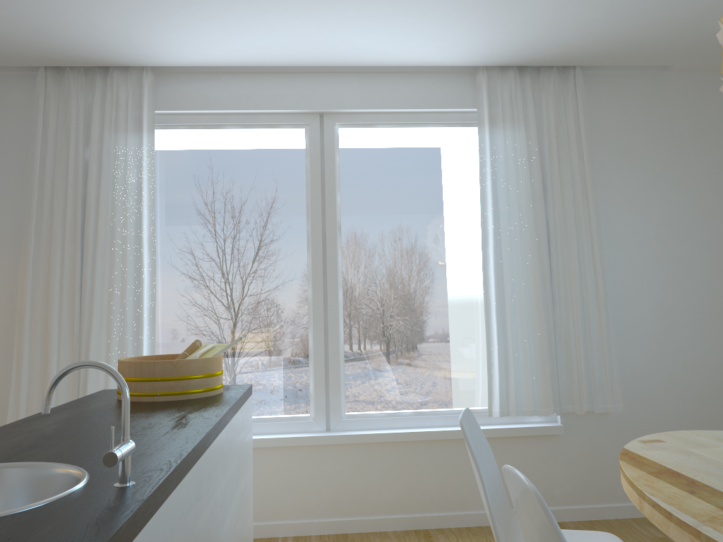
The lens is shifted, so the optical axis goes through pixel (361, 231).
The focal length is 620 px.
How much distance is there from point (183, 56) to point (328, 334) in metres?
1.81

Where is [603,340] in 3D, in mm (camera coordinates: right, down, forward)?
(1423, 641, 3677)

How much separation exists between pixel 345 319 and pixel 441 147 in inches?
48.3

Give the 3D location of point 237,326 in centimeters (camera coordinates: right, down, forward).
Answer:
(-74, 56, 371)

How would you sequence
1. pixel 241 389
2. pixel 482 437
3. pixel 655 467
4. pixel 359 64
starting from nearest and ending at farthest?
pixel 655 467
pixel 482 437
pixel 241 389
pixel 359 64

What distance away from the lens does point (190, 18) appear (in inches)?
122

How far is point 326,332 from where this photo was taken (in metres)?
3.76

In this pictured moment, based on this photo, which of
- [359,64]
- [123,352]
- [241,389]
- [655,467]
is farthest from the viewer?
[359,64]

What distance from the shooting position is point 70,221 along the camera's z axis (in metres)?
3.57

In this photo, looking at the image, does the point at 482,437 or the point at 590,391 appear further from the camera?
the point at 590,391

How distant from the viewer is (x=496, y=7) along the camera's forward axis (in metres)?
3.08

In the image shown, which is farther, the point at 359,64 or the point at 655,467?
the point at 359,64

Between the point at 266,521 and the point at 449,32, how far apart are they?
2.87 meters

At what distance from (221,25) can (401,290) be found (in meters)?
1.81

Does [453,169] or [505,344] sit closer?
[505,344]

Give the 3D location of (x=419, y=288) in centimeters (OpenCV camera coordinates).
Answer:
(36, 35, 381)

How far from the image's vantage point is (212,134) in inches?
151

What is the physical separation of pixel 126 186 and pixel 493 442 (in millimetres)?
2593

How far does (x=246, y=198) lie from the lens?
3.81 metres

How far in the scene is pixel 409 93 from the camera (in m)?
3.87

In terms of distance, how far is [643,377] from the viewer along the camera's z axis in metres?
3.74

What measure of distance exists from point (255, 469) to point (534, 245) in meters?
2.06

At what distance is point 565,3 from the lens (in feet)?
10.1
